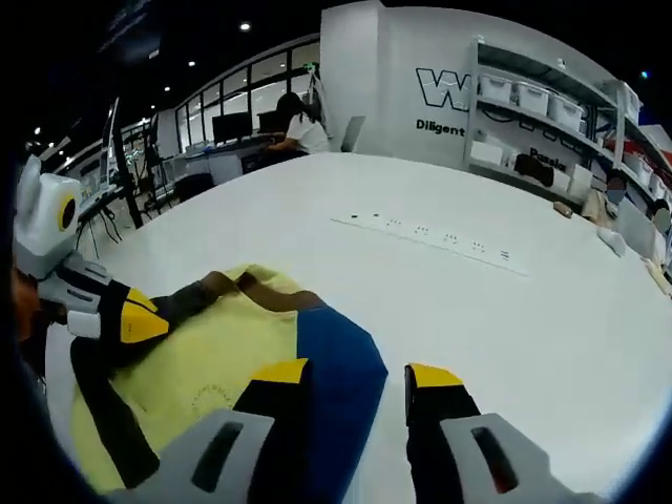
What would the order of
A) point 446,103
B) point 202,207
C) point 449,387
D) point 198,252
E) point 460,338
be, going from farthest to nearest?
point 446,103
point 202,207
point 198,252
point 460,338
point 449,387

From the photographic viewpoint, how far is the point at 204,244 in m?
0.281

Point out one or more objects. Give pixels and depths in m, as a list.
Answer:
- bench (504, 315): 0.172 m

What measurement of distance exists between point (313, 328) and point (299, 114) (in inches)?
73.46

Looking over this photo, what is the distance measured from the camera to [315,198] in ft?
1.329

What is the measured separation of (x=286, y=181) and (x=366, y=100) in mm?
1974

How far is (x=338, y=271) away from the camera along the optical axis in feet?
0.754

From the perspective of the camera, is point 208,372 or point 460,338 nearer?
point 208,372

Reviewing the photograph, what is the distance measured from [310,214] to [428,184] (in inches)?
13.08

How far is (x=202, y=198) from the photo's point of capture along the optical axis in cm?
46.4

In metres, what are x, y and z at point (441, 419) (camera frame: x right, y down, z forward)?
(0.029, 0.049, 0.052)

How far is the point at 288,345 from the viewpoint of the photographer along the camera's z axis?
0.150m

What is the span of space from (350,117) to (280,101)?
2.582 ft

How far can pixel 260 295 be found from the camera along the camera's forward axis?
18.6cm

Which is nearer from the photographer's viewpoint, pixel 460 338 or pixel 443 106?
pixel 460 338

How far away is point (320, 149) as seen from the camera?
169.6cm

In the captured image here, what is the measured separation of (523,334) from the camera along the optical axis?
151mm

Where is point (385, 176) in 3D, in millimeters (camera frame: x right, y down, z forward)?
(98, -225, 549)
